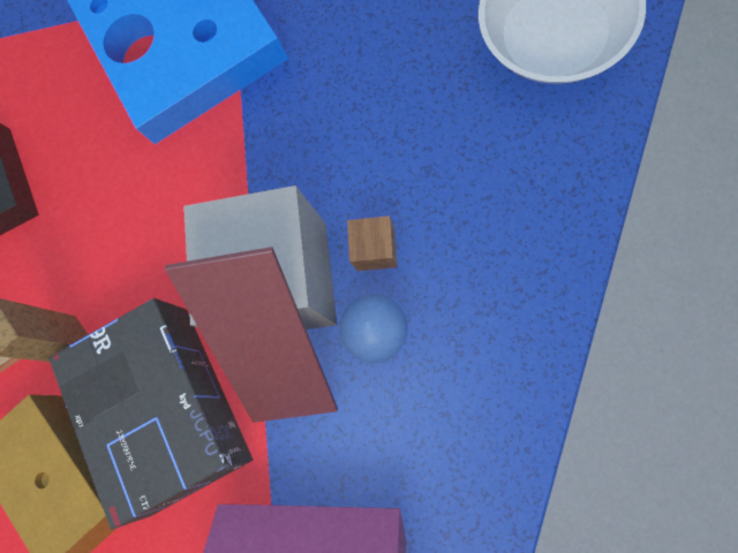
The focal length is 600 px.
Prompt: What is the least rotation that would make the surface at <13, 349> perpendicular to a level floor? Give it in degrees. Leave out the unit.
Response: 1

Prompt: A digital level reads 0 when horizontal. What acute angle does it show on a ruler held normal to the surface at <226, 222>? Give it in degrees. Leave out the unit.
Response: 90

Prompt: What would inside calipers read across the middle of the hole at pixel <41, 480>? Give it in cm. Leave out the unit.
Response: 1

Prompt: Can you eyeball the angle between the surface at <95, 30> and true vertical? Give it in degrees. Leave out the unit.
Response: 90

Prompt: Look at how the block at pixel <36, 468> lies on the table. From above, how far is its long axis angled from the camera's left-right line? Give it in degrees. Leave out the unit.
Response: 49

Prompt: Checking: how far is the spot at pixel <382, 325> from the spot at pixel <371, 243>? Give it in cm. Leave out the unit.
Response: 6

